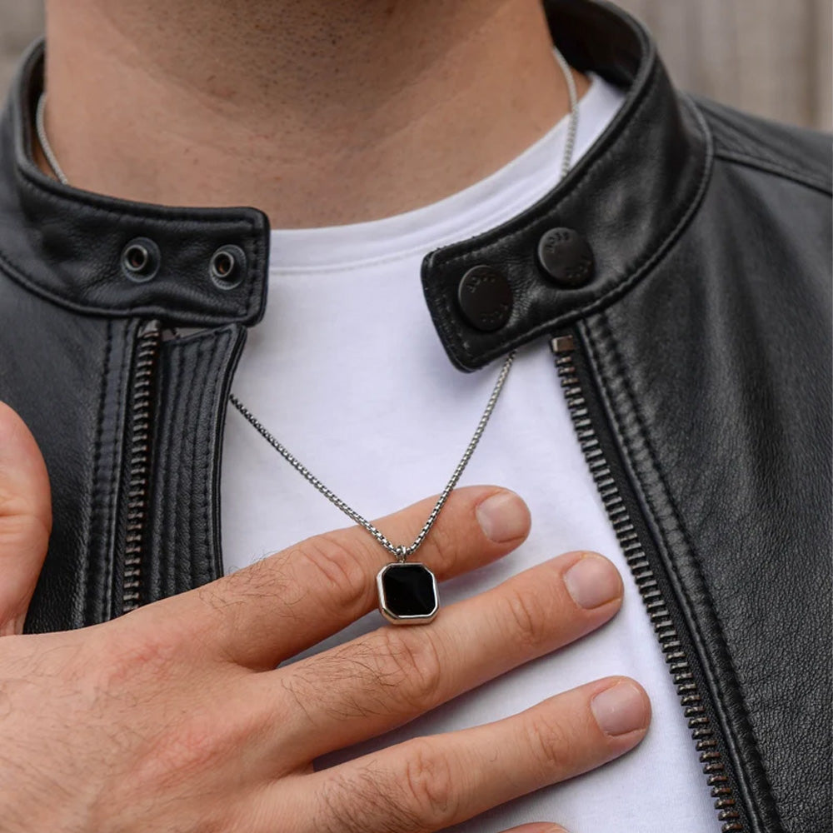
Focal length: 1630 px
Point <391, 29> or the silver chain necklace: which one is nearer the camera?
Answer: the silver chain necklace
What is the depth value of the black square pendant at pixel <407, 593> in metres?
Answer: 0.360 m
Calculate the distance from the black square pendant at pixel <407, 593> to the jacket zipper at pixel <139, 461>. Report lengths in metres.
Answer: 0.073 m
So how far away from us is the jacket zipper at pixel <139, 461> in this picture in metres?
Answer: 0.382 m
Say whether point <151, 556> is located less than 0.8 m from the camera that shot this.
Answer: yes
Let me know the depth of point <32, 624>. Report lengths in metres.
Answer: 0.371 m
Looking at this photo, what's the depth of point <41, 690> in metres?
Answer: 0.344 m
